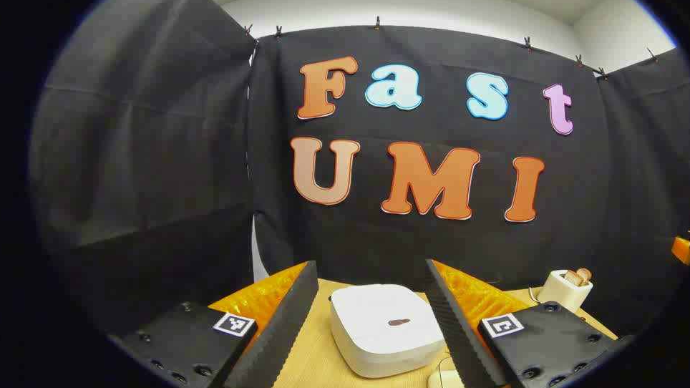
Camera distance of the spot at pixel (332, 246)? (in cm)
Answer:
Around 98.3 cm.
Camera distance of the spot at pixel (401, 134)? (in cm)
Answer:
Around 82.9 cm.
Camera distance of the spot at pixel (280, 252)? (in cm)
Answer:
Around 111.5 cm.
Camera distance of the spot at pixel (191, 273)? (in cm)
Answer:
Around 66.7 cm.
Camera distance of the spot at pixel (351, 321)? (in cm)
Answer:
Around 39.5 cm.
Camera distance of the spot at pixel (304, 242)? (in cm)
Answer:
Around 106.2 cm.
